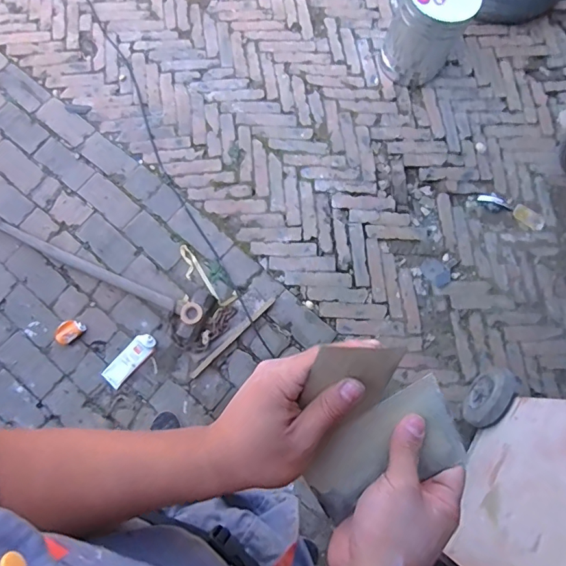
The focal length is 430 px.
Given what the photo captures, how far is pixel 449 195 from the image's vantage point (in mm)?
1580

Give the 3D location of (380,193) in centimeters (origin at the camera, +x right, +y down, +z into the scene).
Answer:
(34.7, -31.9, 154.6)

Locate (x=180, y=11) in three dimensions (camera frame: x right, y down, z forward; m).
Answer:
(-0.408, -1.077, 1.665)

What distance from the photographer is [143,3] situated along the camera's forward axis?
1645mm

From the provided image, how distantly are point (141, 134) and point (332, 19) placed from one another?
0.871m

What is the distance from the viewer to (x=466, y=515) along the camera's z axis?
114.5 cm

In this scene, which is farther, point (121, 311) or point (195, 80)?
point (195, 80)

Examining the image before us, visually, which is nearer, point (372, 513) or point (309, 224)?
point (372, 513)

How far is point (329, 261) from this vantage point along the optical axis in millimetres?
1478

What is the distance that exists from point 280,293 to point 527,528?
2.840ft

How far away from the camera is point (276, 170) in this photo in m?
1.528

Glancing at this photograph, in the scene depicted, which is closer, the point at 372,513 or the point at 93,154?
the point at 372,513

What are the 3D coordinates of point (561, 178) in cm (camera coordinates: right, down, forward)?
(102.8, -38.7, 162.2)

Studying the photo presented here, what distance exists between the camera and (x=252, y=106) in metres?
1.578

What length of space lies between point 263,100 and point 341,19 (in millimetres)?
481

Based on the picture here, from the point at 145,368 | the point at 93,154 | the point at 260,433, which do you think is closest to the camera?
the point at 260,433

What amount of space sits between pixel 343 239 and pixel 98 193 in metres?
0.874

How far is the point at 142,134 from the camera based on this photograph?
155.1cm

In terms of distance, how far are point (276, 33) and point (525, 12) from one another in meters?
0.907

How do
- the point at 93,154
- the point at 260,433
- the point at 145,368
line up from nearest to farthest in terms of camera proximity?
the point at 260,433 < the point at 145,368 < the point at 93,154

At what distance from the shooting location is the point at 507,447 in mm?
1160

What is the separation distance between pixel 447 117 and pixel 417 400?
150.2cm

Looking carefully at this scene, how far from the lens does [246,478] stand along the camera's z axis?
0.327 meters
